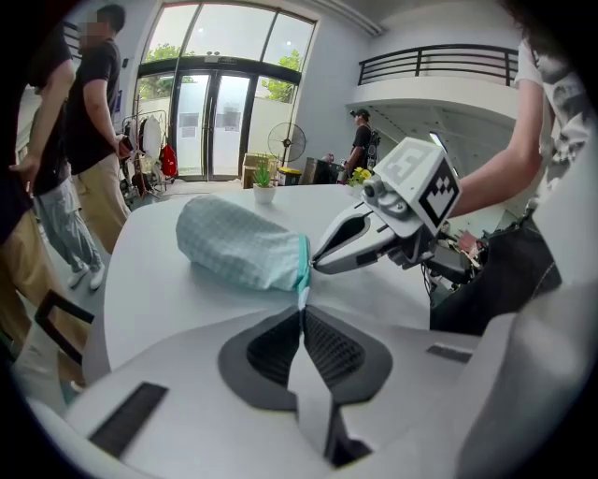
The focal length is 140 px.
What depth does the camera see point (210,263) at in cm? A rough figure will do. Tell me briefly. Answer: Close to 15 cm.
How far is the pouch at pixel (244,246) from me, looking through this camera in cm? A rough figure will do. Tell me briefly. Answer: About 18 cm.
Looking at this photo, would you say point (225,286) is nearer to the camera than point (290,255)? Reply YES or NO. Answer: YES
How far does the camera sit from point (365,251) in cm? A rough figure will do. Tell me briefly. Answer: It's 14 cm away.
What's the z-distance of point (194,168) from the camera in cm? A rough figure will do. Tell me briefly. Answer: Roughly 244 cm from the viewpoint.
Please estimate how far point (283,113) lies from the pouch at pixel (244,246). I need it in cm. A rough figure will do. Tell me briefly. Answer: Roughly 356 cm.
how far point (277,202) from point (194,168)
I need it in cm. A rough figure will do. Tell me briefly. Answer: Close to 328 cm.
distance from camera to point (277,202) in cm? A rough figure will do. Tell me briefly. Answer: Depth: 42 cm.
